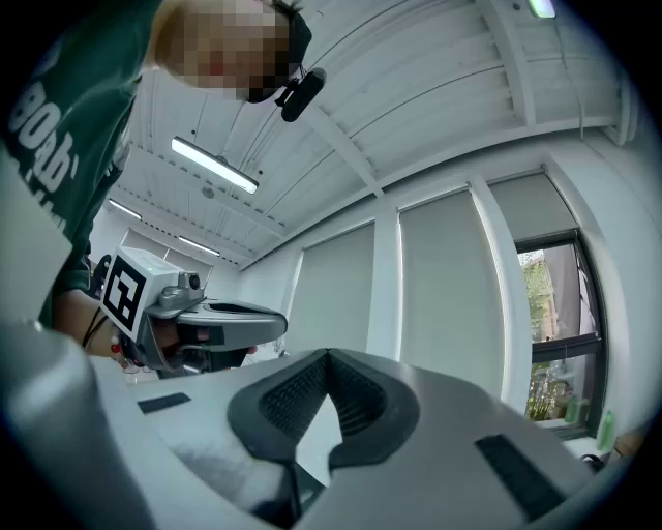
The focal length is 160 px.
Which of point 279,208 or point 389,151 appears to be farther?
point 279,208

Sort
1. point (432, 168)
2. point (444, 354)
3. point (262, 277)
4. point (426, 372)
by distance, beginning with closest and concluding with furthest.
point (426, 372) < point (444, 354) < point (432, 168) < point (262, 277)

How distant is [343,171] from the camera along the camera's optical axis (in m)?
1.515

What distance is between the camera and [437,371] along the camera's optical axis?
2.632ft

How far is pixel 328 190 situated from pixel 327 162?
38.3 centimetres

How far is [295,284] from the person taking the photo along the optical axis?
229.8 cm

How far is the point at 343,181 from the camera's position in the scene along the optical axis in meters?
1.638

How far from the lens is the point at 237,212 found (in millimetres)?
2027

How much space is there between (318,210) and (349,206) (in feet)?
1.462

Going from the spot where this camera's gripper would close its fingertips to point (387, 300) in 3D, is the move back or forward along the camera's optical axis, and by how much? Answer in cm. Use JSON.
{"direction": "forward", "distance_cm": 101.9}

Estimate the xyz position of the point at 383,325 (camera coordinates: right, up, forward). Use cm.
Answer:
(37.2, -43.6, 107.0)

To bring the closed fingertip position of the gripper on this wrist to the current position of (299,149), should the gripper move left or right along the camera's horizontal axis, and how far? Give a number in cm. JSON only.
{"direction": "left", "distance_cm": 31.6}

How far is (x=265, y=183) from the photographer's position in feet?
5.716

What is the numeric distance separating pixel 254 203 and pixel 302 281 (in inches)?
52.80

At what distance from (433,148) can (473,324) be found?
4.721 feet

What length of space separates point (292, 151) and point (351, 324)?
180.6 centimetres

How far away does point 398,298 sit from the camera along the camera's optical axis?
1.159 m

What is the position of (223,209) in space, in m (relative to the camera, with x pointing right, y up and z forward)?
(-1.795, 0.933, 2.225)

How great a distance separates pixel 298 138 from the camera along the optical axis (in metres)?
1.222

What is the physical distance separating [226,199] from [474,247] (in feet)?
9.350

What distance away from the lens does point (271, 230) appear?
2.371m

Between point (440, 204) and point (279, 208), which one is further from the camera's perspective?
point (279, 208)

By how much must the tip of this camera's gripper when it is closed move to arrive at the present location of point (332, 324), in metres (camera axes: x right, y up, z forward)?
(0.012, -0.555, 1.455)

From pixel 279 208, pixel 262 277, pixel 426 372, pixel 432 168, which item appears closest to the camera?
pixel 426 372

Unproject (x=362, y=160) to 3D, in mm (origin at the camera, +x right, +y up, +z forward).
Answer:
(285, 978, 1291)

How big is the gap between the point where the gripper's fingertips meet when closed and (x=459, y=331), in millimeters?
1151
